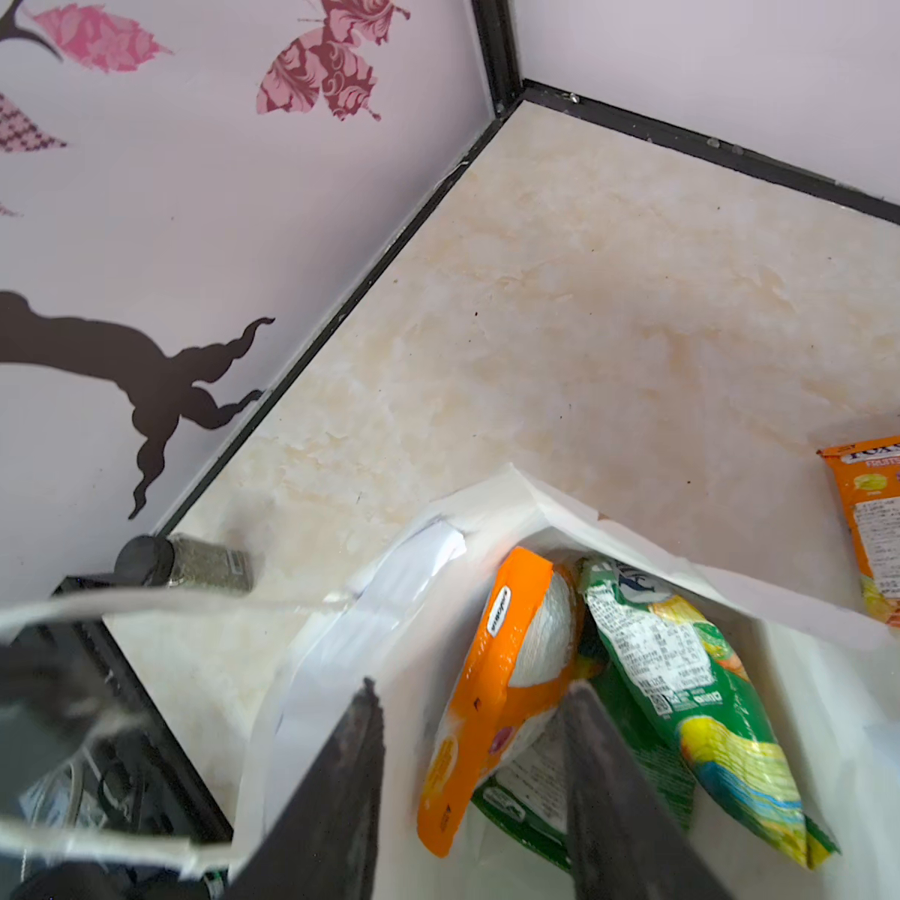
To keep away from the green packet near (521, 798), should the gripper head left or head right?
left
Which vertical direction in the image should the gripper move in to avoid contact with the green packet?
up
